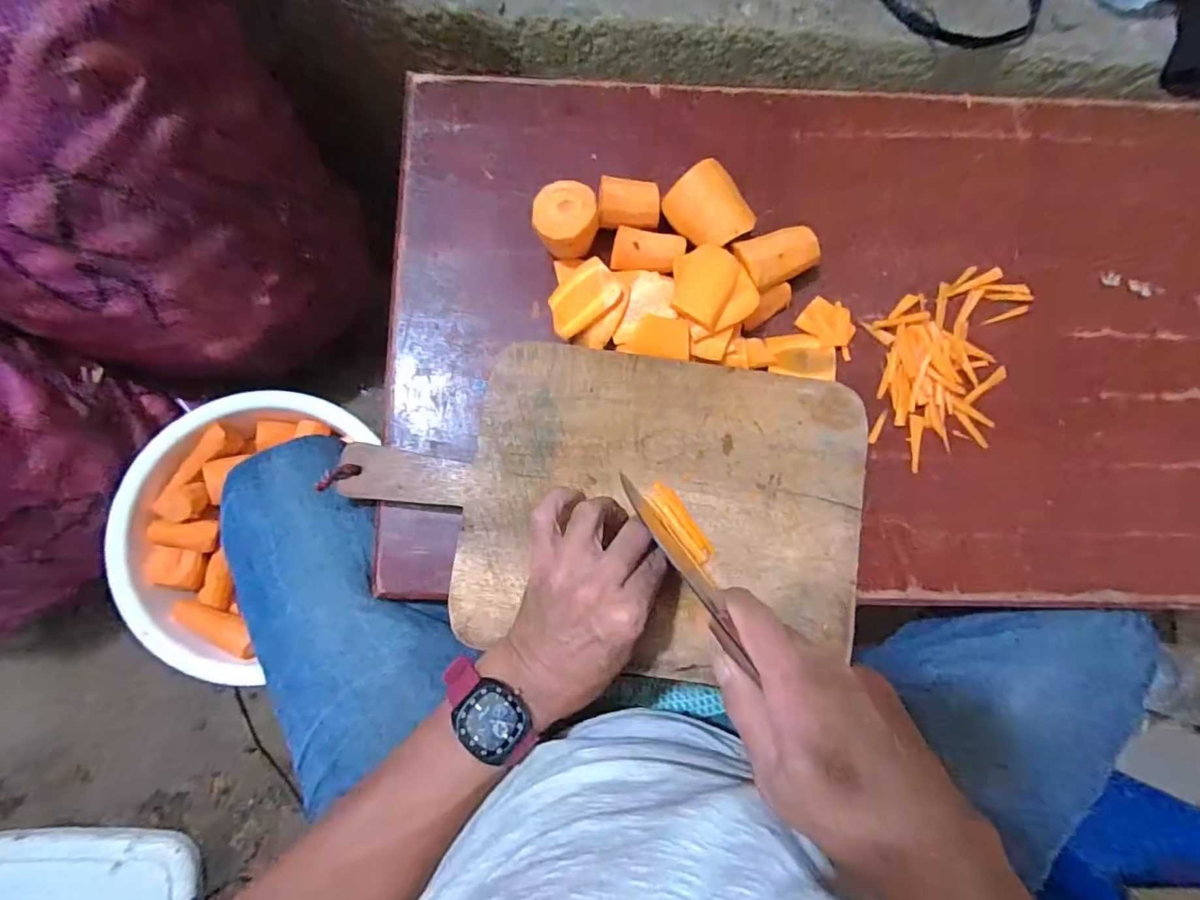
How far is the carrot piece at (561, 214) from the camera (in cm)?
42.4
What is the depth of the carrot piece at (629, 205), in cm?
43.2
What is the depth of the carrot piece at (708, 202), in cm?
42.3
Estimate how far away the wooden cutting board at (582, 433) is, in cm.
39.2
